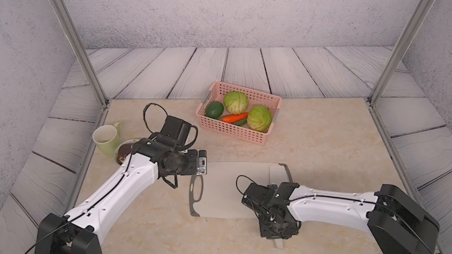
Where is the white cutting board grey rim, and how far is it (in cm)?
(229, 181), 75.0 cm
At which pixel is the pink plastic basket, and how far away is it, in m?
(218, 90), 1.221 m
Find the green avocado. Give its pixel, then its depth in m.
(214, 109), 1.144 m
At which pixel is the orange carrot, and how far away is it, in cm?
(230, 119), 112.9 cm
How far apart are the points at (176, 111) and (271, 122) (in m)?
0.40
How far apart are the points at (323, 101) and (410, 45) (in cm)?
37.0
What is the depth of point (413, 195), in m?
0.99
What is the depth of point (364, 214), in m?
0.48
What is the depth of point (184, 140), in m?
0.69
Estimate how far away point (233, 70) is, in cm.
115.8
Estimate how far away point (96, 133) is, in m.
1.00
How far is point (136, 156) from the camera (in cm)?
56.9
